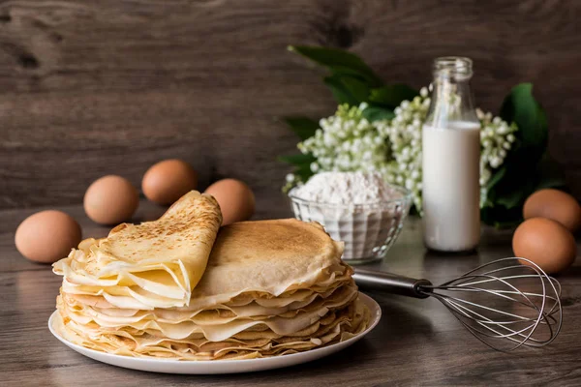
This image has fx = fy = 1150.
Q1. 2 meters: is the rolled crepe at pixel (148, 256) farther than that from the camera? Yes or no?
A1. no

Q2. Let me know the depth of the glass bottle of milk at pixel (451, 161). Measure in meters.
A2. The depth of the glass bottle of milk at pixel (451, 161) is 1.133 meters.

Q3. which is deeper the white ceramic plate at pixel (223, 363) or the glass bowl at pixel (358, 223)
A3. Of the white ceramic plate at pixel (223, 363) and the glass bowl at pixel (358, 223), the camera is farther from the glass bowl.

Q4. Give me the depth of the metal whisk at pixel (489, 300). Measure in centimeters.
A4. The range from the camera to the metal whisk at pixel (489, 300) is 99.6 centimeters.

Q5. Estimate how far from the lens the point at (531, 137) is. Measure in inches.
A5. Along the camera's viewing axis, the point at (531, 137) is 51.2 inches out.

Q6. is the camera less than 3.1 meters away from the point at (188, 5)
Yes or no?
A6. yes

